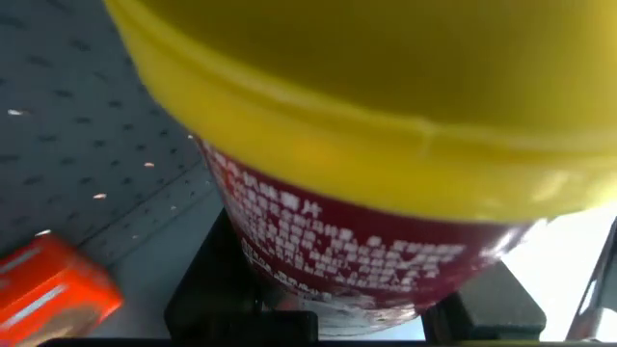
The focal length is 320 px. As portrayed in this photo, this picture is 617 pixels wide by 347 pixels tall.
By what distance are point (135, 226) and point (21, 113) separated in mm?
153

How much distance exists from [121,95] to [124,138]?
0.038 meters

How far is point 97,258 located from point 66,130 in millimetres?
141

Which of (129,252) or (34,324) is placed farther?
(129,252)

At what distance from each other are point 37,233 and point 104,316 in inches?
3.92

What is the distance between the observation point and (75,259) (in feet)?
0.836

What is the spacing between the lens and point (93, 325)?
288 millimetres

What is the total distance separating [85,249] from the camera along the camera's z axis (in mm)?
287

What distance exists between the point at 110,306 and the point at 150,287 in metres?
0.036

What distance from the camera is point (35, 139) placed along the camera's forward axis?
0.209m

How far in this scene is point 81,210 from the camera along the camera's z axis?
0.868 ft

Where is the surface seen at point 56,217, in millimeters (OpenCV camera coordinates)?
(-199, 31, 250)

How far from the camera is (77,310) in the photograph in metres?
0.260

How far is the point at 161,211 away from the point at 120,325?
11.2 centimetres

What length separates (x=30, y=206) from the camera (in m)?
0.230

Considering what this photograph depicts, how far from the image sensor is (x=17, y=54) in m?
0.180

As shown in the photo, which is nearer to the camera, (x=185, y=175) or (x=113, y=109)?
(x=113, y=109)

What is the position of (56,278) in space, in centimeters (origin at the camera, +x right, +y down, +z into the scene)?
(-17.8, 7.1, 22.4)

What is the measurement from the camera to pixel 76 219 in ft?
0.866

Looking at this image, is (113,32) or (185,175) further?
(185,175)

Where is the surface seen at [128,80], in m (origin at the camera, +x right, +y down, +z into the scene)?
(-0.135, -0.074, 0.239)
